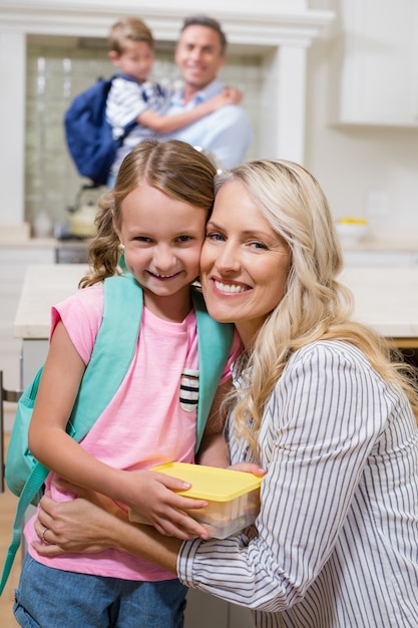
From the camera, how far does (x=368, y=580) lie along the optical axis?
1.25 meters

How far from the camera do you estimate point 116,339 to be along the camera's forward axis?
1.29 metres

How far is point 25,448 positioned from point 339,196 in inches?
162

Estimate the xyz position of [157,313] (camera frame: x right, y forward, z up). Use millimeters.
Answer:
(-82, 1371, 1)

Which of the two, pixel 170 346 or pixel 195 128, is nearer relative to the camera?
pixel 170 346

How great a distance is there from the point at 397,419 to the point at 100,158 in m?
2.87

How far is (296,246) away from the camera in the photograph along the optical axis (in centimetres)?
125

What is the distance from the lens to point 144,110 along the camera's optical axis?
12.7 feet

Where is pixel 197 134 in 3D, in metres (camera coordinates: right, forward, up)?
(-0.05, 3.60, 0.75)

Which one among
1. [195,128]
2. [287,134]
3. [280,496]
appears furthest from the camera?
[287,134]

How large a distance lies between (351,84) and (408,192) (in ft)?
2.76

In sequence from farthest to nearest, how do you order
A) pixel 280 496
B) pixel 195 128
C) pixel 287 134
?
pixel 287 134
pixel 195 128
pixel 280 496

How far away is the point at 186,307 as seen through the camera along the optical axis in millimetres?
1404

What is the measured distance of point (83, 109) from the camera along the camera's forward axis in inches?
157

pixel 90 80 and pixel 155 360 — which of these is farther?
pixel 90 80

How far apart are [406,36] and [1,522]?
347cm

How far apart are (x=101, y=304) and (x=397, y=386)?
0.46 meters

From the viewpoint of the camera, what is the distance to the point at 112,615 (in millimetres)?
1366

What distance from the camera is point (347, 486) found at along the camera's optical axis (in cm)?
118

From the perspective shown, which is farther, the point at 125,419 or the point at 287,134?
the point at 287,134

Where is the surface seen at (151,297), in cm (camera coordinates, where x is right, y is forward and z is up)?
(-9, 137, 3)

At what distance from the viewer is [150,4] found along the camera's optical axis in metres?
4.57

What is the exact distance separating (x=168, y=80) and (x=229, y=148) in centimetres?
173
